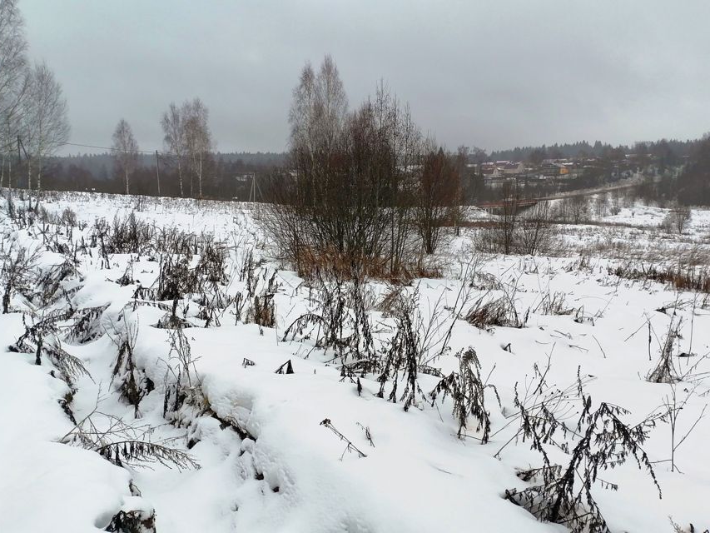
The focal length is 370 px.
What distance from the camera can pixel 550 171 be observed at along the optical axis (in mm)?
72533

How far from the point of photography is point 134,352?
2625 mm

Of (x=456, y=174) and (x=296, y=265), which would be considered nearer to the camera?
(x=296, y=265)

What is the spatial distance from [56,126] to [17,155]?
115 inches

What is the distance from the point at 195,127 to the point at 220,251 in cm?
3161

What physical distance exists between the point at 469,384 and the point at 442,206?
1025 centimetres

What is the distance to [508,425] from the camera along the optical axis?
1916 mm

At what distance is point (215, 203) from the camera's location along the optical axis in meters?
26.6

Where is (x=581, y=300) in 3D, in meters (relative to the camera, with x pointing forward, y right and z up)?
(6.31, 3.88, -0.57)

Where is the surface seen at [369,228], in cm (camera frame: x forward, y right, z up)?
(809, 31, 82)

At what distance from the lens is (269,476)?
151cm

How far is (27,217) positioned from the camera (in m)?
11.5

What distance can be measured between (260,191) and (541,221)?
410 inches

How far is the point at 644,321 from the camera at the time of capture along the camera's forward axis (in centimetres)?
491

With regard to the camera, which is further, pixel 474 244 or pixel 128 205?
pixel 128 205

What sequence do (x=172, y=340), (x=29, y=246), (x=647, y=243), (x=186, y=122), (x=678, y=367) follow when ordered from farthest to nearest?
(x=186, y=122)
(x=647, y=243)
(x=29, y=246)
(x=678, y=367)
(x=172, y=340)

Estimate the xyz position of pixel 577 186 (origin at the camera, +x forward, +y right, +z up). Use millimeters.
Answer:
(62241, 37522, 13444)

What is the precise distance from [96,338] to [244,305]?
1.30 m

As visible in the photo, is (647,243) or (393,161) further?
(647,243)

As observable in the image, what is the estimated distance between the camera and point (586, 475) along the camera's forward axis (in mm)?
1218

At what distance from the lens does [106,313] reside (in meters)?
3.36

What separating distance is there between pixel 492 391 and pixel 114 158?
42555 mm

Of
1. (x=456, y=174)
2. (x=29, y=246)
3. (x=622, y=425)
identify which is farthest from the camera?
(x=456, y=174)
